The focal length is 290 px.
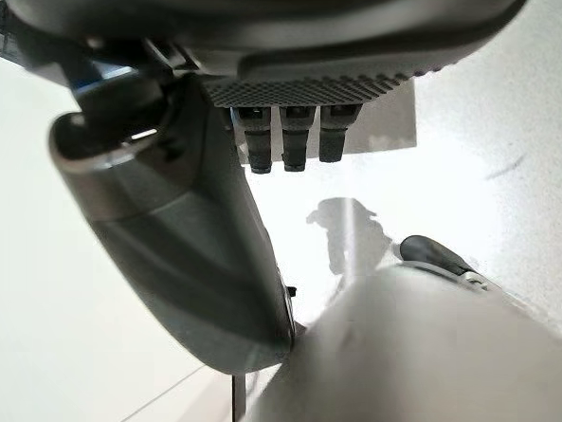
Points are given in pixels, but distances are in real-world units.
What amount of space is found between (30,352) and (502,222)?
2.380ft

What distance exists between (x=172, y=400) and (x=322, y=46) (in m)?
0.53

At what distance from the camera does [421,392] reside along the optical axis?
0.08 meters

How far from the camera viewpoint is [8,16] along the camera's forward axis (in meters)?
0.29

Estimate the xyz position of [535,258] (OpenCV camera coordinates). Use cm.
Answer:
(46.6, 8.7, 52.9)

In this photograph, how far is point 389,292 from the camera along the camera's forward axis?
139mm

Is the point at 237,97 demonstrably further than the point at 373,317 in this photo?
No

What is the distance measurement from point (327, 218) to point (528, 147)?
38.5 cm

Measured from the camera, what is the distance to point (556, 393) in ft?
0.36

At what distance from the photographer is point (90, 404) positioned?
31.4 cm

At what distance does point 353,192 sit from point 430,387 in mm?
554

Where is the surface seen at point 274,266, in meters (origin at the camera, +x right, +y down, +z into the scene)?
(-0.002, 0.016, 0.078)

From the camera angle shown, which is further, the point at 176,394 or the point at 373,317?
the point at 176,394

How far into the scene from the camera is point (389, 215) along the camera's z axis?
1.948 ft

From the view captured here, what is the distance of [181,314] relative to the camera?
6.8cm

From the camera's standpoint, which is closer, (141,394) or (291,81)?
(291,81)

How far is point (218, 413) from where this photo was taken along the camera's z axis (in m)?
0.53

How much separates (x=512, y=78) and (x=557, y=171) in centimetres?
18.8

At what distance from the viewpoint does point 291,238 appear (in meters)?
0.66

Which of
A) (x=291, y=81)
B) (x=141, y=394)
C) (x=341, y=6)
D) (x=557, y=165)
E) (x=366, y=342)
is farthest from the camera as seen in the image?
(x=557, y=165)

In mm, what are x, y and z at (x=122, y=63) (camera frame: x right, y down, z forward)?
(-27, -25, 49)

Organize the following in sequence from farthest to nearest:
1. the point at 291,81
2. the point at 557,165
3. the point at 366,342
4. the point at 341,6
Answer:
the point at 557,165
the point at 366,342
the point at 291,81
the point at 341,6

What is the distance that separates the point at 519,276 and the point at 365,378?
623mm
